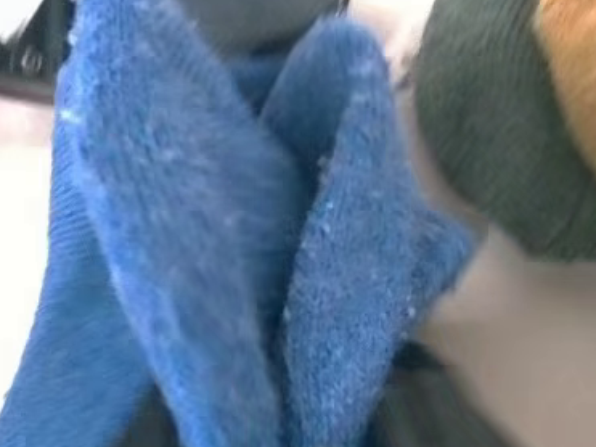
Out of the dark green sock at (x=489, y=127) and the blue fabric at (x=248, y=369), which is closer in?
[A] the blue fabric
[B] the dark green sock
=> [A] the blue fabric
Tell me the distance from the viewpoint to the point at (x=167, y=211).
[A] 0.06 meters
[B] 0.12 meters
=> [A] 0.06 meters
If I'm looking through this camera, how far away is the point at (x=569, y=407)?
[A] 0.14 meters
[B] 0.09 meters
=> [B] 0.09 meters
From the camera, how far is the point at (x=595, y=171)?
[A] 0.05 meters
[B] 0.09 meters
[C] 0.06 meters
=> [B] 0.09 meters
